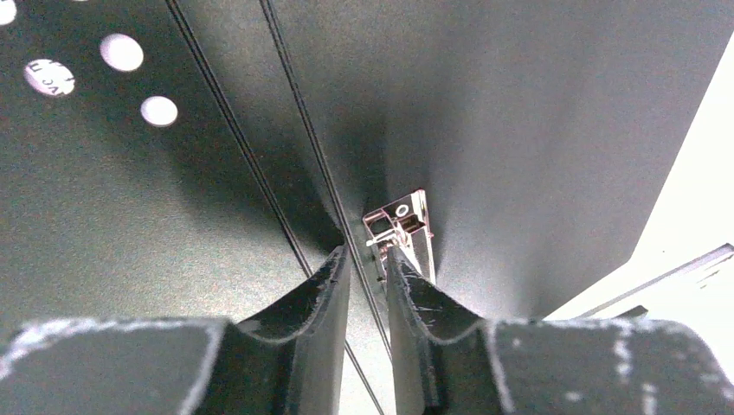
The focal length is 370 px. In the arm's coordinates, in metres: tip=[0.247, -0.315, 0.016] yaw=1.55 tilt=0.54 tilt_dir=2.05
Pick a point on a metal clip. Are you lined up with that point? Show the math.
Metal clip: pixel (407, 220)
Where the gripper would land: (359, 247)
Error right in the picture ≈ 0.022 m
Error up in the picture ≈ 0.006 m
Picture right, in the arm's axes = (cos(yaw), sin(yaw)) = (cos(1.55), sin(1.55)) = (0.021, 1.000)
Picture up, in the arm's axes = (-sin(yaw), cos(yaw)) = (-1.000, 0.021)
Move = error right · picture right + error up · picture up = 0.022 · (0.021, 1.000) + 0.006 · (-1.000, 0.021) = (-0.006, 0.022) m
New position = tip + move = (0.247, -0.315) + (-0.006, 0.022) = (0.241, -0.293) m
Distance to move = √((-0.006)² + 0.022²) = 0.023 m
Lined up (within 0.02 m)? 0.023 ≥ 0.02, so no
